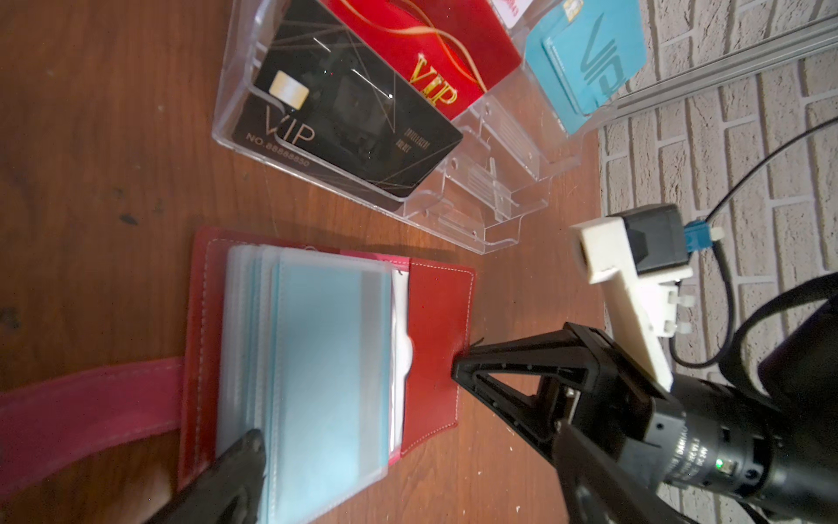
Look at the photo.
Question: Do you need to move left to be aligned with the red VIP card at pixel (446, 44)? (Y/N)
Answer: N

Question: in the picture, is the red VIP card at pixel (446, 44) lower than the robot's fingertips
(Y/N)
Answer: N

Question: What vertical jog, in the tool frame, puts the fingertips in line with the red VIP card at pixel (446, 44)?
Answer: 11.2 cm up

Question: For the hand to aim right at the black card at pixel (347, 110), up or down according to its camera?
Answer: up

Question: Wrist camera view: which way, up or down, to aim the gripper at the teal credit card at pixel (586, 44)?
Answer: up

